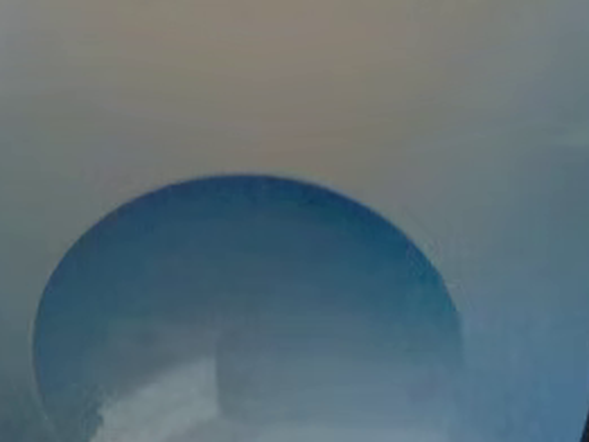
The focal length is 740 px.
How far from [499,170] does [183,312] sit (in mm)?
33

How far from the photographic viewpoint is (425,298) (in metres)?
0.073

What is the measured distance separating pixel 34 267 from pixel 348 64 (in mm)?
36

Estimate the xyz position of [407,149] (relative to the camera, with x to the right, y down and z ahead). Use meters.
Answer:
(0.010, -0.006, 0.068)

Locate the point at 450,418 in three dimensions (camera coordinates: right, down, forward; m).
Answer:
(0.017, 0.021, 0.077)

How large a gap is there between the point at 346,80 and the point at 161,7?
1.7 cm

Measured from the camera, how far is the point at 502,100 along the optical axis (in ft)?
0.215

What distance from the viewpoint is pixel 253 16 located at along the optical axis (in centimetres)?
6.4

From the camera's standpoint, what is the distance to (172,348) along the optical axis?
0.075 m

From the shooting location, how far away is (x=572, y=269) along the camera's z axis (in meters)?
0.071

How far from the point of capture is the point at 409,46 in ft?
0.211

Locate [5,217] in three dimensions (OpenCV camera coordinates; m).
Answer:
(-0.028, 0.000, 0.070)

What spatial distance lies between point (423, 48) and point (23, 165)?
3.8 cm

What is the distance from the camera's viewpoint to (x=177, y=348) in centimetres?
7.5

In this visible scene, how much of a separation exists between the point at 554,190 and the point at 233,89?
30 millimetres

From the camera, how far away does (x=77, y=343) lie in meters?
0.075

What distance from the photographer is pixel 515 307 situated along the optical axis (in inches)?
2.85
